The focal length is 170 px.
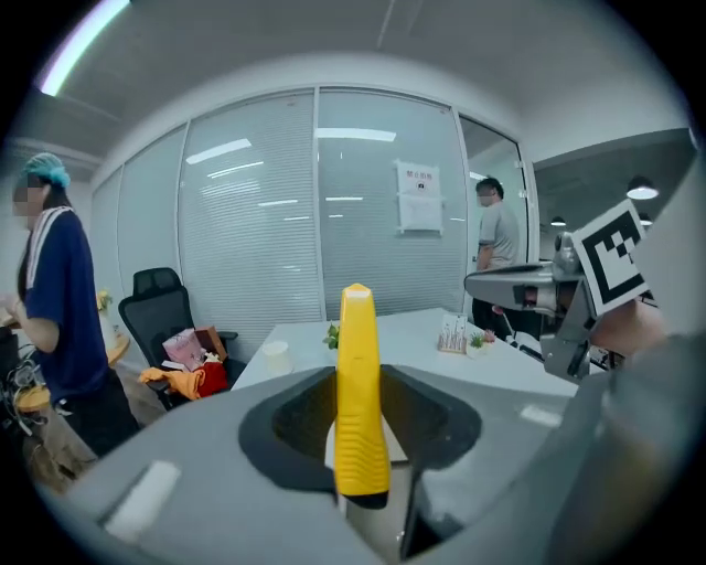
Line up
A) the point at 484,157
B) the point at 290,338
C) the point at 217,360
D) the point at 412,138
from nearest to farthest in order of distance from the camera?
1. the point at 290,338
2. the point at 217,360
3. the point at 412,138
4. the point at 484,157

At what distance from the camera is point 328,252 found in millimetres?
996

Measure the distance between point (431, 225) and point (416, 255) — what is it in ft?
0.758

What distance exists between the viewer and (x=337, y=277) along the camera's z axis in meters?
1.034

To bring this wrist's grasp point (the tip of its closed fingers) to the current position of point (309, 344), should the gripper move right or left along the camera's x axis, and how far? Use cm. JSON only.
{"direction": "left", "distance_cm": 19.9}

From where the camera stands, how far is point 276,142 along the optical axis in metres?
0.806

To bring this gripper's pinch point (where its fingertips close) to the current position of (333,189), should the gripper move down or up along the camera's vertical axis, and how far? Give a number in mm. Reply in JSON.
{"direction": "up", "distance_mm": 633}

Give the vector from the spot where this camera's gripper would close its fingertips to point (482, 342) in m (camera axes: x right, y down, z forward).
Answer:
(0.423, 0.144, 0.360)

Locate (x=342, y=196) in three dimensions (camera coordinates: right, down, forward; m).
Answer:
(-0.080, -0.533, 0.938)

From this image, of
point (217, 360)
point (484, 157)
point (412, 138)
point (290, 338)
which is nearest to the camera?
point (290, 338)

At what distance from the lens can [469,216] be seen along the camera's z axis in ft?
3.393

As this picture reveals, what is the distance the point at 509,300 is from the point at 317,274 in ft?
3.154

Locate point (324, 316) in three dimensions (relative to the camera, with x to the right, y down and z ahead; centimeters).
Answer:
(-20.0, 20.3, 105.5)

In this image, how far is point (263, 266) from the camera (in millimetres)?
957

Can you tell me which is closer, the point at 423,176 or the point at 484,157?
the point at 423,176

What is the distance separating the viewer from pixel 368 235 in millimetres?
1006

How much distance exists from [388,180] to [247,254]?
1.006 meters

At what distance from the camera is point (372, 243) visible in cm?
101.8

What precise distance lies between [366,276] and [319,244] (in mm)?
355

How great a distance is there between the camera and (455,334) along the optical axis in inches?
20.76

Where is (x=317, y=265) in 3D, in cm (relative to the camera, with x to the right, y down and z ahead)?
(-23.5, -11.8, 99.4)

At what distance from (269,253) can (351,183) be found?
0.658m

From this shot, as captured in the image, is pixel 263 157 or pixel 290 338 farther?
pixel 263 157

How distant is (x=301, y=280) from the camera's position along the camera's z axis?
1.004 metres

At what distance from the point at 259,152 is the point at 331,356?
124.0 centimetres

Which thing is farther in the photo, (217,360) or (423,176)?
(423,176)

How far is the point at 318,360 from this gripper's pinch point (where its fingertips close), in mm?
508
